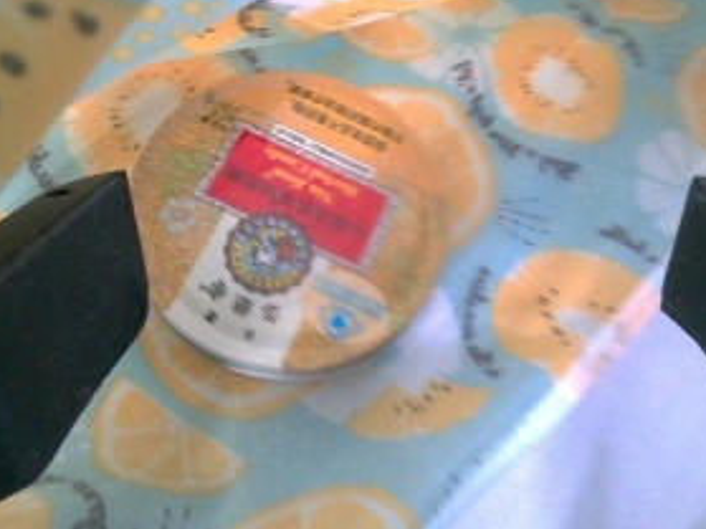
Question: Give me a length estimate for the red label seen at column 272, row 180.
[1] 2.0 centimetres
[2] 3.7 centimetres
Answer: 2

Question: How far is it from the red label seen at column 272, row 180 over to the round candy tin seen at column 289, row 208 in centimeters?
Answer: 0.8 centimetres

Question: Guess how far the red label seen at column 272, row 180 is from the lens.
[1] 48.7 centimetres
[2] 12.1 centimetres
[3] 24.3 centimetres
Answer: 2

